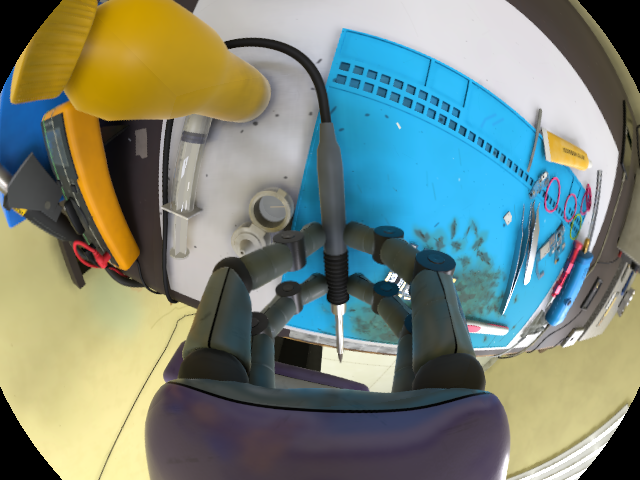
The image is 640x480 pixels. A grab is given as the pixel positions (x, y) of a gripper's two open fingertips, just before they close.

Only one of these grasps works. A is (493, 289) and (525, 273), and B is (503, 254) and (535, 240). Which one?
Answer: A

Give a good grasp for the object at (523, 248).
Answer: [[503, 271], [523, 264]]

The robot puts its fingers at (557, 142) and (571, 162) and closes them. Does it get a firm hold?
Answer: No

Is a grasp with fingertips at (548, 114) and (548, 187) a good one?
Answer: No

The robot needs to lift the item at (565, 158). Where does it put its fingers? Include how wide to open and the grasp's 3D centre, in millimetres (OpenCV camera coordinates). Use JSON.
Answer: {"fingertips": [[563, 179], [564, 126]], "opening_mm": 56, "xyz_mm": [249, -88, 95]}

